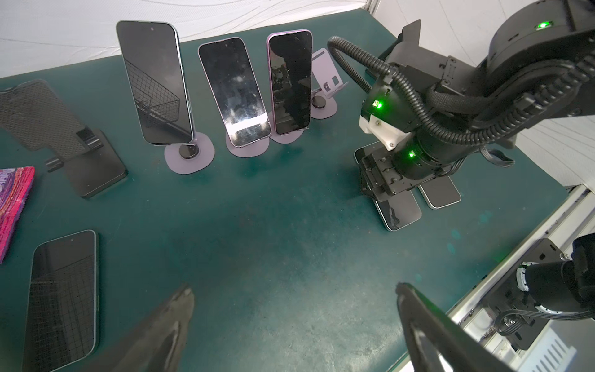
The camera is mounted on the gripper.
In this image, the depth of the black-screened pale-edged phone located at (149,43) is roughly 26.9cm.
The true width of the black-screened pale-edged phone located at (149,43) is 7.2cm.
